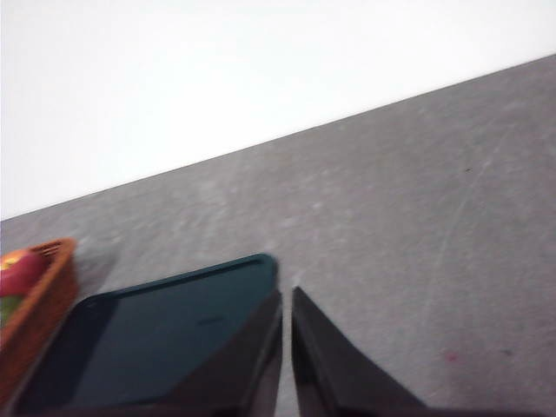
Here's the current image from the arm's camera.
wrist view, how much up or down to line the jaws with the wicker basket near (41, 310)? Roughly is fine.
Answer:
down: 0.20 m
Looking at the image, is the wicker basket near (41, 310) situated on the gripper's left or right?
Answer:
left
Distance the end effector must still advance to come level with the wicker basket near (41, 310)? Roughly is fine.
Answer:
0.28 m
